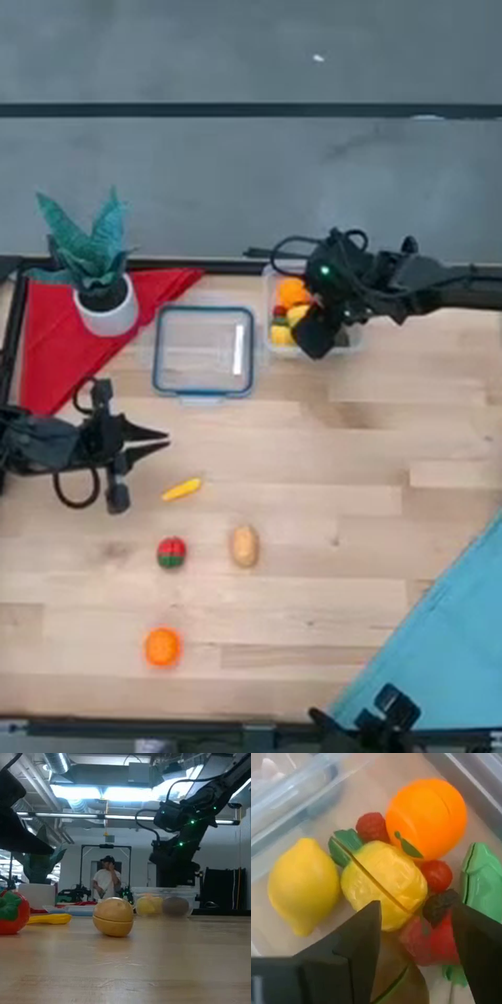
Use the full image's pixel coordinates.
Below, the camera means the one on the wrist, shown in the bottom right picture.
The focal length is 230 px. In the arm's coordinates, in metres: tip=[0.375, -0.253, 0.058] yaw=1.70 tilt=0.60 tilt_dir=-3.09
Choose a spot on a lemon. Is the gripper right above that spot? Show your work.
Lemon: at (303, 885)
Spot straight below the gripper: (412, 920)
Offset right in the image ~ -0.064 m
Offset up in the image ~ 0.019 m
Image right, in the arm's axes = (cos(yaw), sin(yaw)) = (cos(1.70), sin(1.70)) = (-0.129, 0.992)
Image up, in the arm's axes = (-sin(yaw), cos(yaw)) = (-0.992, -0.129)
Move = offset right * image right + offset up * image up = -0.064 * (-0.129, 0.992) + 0.019 * (-0.992, -0.129) = (-0.011, -0.066) m
Target = tip + move = (0.375, -0.253) + (-0.011, -0.066) = (0.364, -0.319) m
Distance to move = sqrt((-0.011)**2 + (-0.066)**2) = 0.067 m
Lined up (within 0.02 m)? 0.067 >= 0.02, so no
